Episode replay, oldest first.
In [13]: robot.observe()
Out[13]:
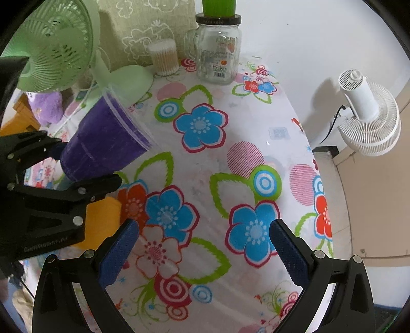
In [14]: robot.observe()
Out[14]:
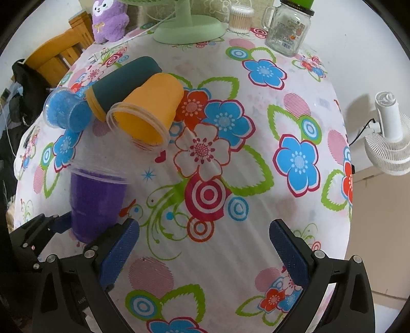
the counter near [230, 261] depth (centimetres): 16
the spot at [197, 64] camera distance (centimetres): 23
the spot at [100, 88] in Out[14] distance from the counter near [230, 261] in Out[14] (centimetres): 27
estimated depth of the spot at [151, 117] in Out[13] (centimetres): 25
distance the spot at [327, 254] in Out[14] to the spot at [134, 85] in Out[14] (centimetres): 36
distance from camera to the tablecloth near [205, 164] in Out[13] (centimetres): 21
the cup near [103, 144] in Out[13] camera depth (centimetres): 10
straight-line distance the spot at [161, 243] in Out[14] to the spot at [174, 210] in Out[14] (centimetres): 4
